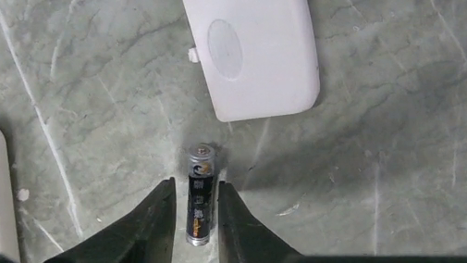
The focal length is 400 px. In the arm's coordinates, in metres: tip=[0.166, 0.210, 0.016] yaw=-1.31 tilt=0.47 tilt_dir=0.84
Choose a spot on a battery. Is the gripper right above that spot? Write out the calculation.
Battery: at (200, 152)
Where the gripper would land: (196, 189)
Error right in the picture ≈ 0.000 m
Error up in the picture ≈ 0.013 m
Picture right, in the arm's axes = (cos(yaw), sin(yaw)) = (cos(-1.31), sin(-1.31)) = (0.258, -0.966)
Picture up, in the arm's axes = (-sin(yaw), cos(yaw)) = (0.966, 0.258)
Move = error right · picture right + error up · picture up = 0.000 · (0.258, -0.966) + 0.013 · (0.966, 0.258) = (0.013, 0.003) m
Goal = tip + move = (0.166, 0.210) + (0.013, 0.003) = (0.179, 0.213) m
Distance to move = √(0.013² + 0.003²) = 0.013 m
Lined up (within 0.02 m)? 0.013 < 0.02, so yes
